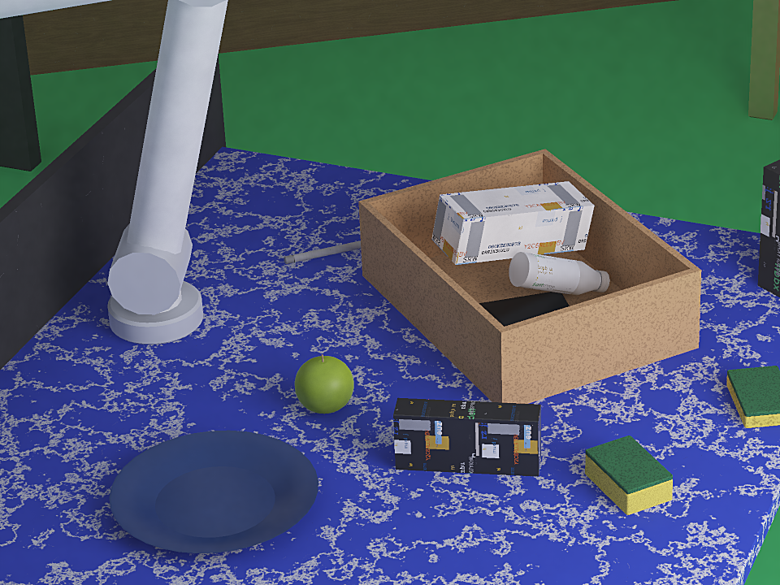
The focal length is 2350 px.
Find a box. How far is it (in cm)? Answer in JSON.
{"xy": [467, 436], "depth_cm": 286.4}
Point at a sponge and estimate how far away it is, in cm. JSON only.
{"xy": [756, 395], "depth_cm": 297.4}
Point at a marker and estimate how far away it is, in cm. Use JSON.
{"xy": [322, 252], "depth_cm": 335.8}
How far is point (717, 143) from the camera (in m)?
5.044
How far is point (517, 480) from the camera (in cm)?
287.6
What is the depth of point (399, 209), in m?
3.279
